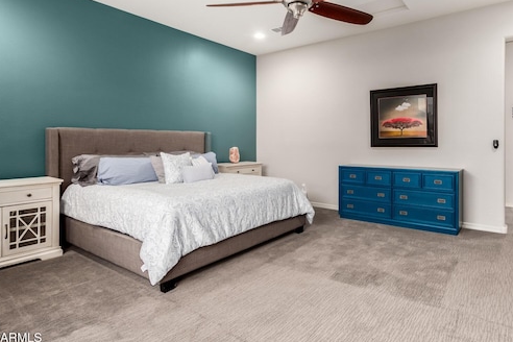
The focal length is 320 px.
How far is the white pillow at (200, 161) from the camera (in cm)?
416.4
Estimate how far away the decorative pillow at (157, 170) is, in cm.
386.9
